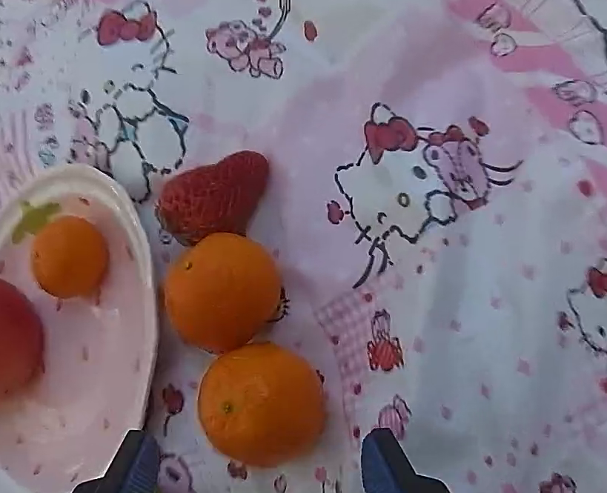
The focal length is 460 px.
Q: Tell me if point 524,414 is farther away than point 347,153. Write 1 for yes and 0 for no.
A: 0
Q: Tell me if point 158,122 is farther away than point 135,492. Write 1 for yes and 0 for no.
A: 1
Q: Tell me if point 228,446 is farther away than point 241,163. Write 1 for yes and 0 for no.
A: 0
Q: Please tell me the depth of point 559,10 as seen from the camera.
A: 14.1 centimetres
